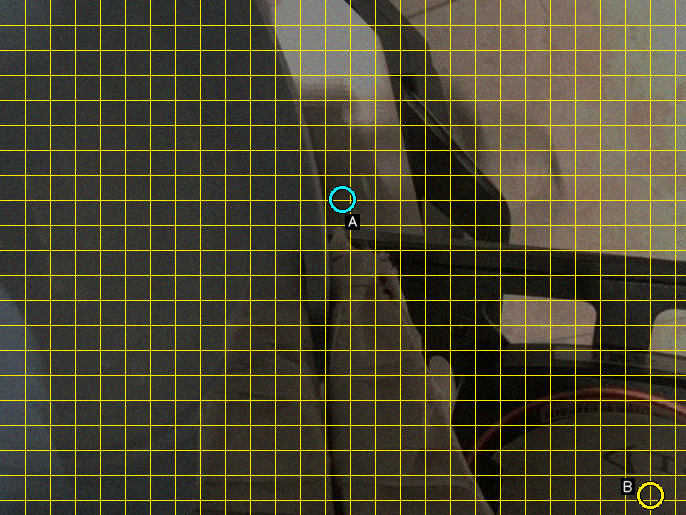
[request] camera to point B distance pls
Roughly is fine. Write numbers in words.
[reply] One hundred seventy-six millimetres.
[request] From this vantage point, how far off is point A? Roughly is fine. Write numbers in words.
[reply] Four hundred sixty-four millimetres.
